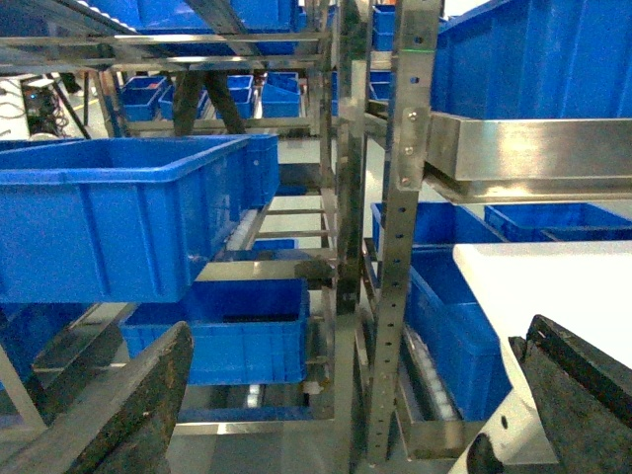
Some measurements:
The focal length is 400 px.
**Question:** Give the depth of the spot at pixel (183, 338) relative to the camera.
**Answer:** It's about 0.093 metres away.

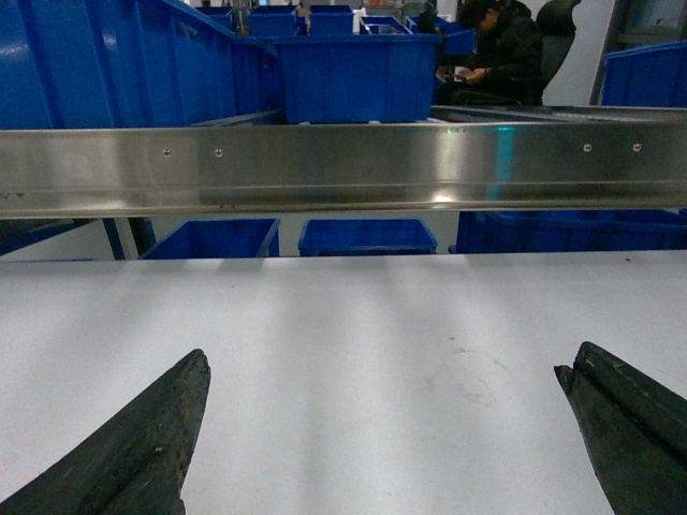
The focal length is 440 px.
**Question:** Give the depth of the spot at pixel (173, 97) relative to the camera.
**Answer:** It's about 0.551 metres away.

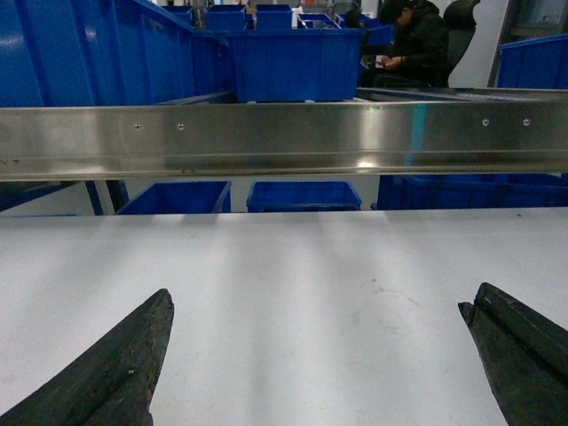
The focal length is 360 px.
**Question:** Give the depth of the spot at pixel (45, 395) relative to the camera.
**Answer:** It's about 0.064 metres away.

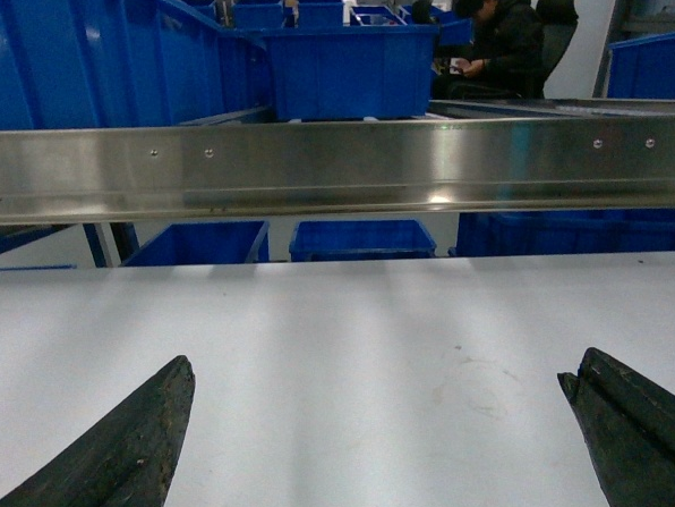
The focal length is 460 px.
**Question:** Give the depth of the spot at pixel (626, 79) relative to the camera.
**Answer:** It's about 1.220 metres away.

